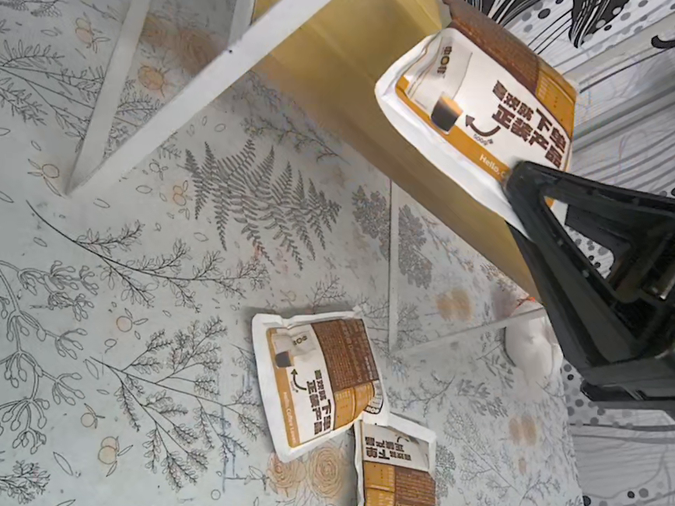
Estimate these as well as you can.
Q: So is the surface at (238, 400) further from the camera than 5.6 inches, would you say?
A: yes
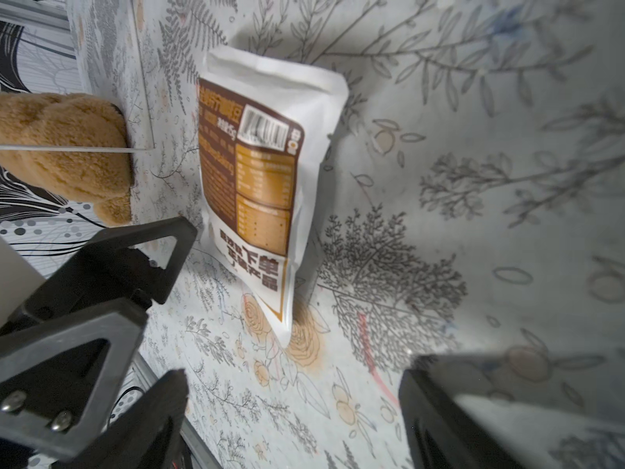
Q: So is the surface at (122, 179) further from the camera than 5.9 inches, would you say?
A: yes
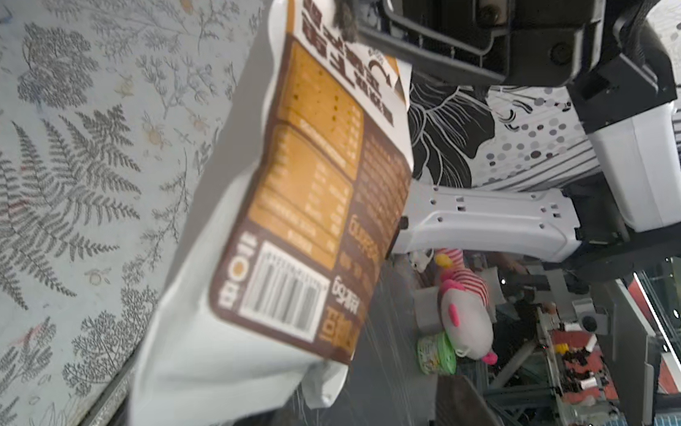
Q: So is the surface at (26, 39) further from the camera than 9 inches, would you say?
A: yes
